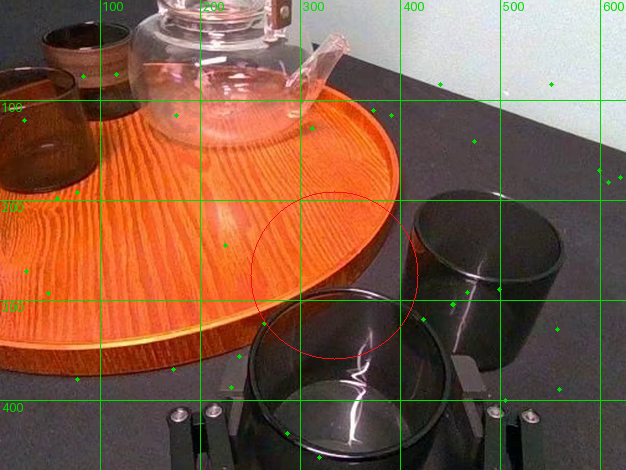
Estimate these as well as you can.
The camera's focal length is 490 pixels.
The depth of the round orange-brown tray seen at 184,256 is 27.8cm.
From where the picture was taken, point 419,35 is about 48.6cm away.
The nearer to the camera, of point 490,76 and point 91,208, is point 91,208.
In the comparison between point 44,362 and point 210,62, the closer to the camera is point 44,362.
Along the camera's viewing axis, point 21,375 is 21.9cm out.
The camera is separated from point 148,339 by 21.1cm.
